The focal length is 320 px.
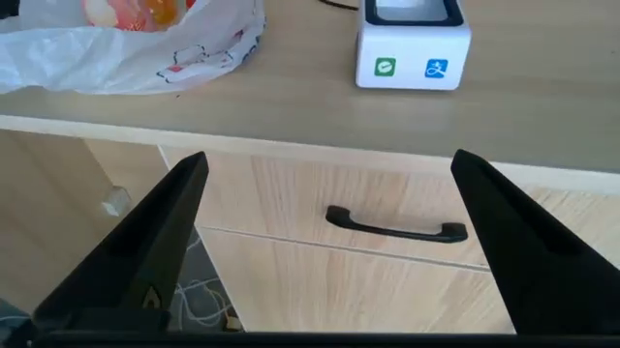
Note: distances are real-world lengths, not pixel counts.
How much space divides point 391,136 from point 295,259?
0.664 ft

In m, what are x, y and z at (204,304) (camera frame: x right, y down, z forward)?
(-0.351, 0.445, 1.074)

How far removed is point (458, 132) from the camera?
0.270 m

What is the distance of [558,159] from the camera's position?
0.817ft

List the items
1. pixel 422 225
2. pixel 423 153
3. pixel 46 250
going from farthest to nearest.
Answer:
pixel 46 250 > pixel 422 225 > pixel 423 153

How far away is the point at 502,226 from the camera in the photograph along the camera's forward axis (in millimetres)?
95

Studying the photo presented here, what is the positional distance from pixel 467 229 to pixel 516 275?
241 mm

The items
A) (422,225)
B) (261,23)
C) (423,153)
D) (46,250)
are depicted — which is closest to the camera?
(423,153)

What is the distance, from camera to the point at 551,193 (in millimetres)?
254

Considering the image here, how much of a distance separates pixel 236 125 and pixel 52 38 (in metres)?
0.136

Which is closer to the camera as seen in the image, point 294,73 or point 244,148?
point 244,148

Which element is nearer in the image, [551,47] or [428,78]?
[428,78]

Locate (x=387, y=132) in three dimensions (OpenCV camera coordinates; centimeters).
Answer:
(6.6, -3.3, 27.0)

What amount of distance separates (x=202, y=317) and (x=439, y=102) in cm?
104.7

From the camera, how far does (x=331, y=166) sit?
0.258m

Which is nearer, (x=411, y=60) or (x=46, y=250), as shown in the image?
(x=411, y=60)

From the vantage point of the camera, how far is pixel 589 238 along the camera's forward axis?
29.4cm

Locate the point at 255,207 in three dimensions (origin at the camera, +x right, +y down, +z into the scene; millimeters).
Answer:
(-54, 35, 322)

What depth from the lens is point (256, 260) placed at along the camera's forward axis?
0.408 m

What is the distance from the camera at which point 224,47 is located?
1.080ft

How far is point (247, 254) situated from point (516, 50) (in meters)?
0.402

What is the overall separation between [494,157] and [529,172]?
0.089 ft

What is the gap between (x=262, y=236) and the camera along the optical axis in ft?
1.194
